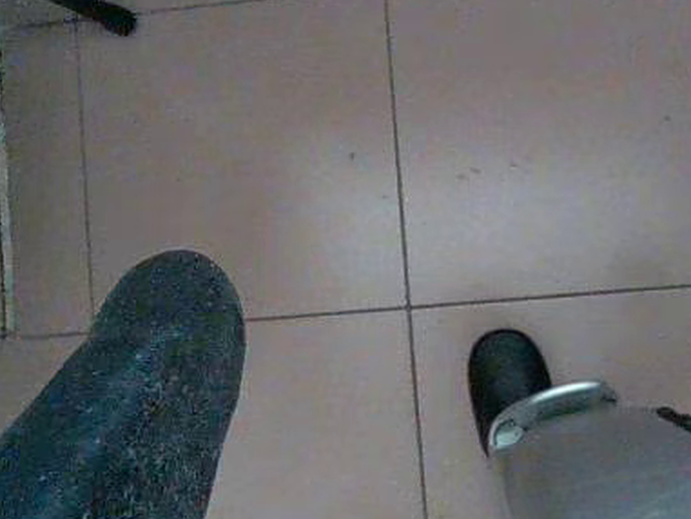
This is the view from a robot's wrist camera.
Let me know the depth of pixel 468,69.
636 millimetres
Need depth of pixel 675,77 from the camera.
603 millimetres
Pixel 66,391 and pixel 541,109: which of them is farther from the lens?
pixel 541,109
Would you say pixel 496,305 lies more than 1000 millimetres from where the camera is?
no
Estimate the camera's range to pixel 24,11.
705 millimetres
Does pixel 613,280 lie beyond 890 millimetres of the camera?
no
